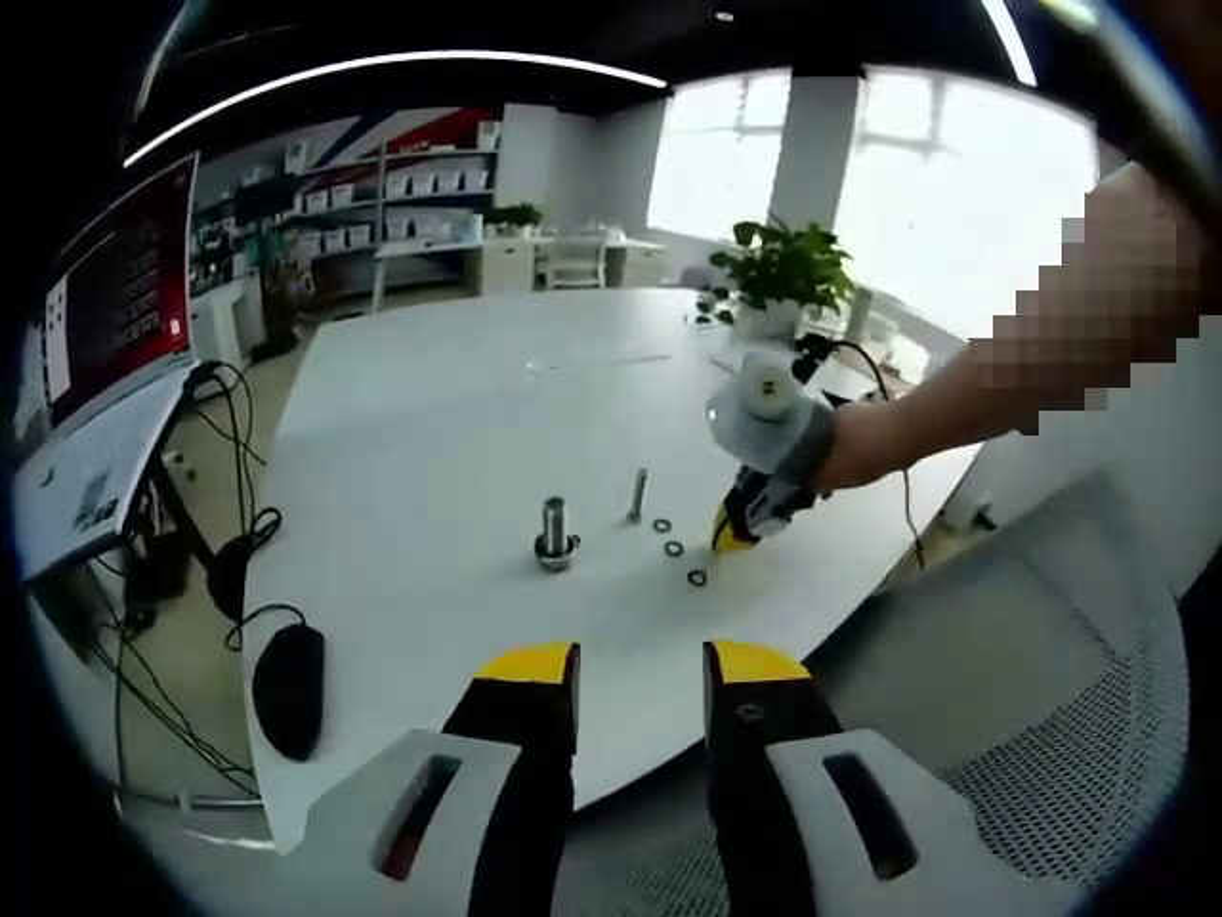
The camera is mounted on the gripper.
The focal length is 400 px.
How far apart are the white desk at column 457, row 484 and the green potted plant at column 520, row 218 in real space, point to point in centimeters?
It comes to 380.1 centimetres.
